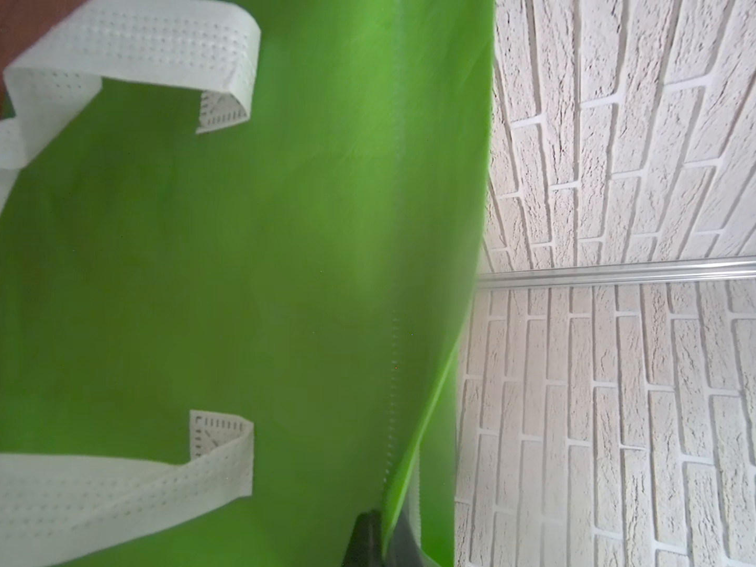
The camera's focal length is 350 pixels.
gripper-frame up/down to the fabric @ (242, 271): up: 2 inches
